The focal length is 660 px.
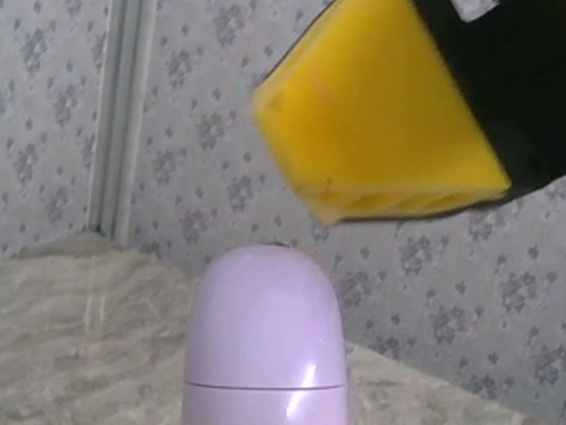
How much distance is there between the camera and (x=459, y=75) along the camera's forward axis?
0.153 m

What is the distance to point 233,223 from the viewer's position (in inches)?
33.53

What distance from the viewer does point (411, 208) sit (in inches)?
5.73

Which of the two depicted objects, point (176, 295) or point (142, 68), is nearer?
point (176, 295)

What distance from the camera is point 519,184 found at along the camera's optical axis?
155mm

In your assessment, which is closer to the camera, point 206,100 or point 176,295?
point 176,295

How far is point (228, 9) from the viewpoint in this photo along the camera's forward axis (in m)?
0.796

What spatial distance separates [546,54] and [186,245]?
2.501 ft

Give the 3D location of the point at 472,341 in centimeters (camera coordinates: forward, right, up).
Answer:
(74.8, 21.3, -14.6)

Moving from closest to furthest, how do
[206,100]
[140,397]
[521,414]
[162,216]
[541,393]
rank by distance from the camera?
[140,397] < [521,414] < [541,393] < [206,100] < [162,216]

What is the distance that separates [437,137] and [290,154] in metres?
0.041

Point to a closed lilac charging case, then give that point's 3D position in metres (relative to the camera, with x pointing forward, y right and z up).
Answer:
(265, 410), at (0.070, -0.002, -0.021)

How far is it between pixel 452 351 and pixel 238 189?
32.4cm

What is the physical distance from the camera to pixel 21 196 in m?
0.775

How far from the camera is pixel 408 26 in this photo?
147 millimetres

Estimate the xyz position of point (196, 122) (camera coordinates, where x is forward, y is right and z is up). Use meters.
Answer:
(0.845, -0.111, 0.113)

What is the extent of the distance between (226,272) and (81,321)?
612 mm

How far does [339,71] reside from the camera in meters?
0.129
